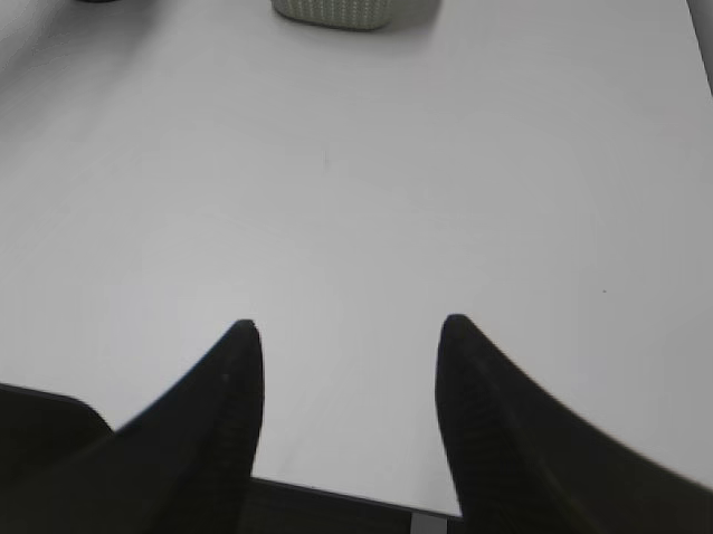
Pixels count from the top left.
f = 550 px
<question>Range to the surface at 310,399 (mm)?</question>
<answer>326 millimeters.</answer>
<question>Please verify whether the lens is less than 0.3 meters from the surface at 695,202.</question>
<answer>No.</answer>
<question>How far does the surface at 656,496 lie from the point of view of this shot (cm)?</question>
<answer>6.1 centimeters.</answer>
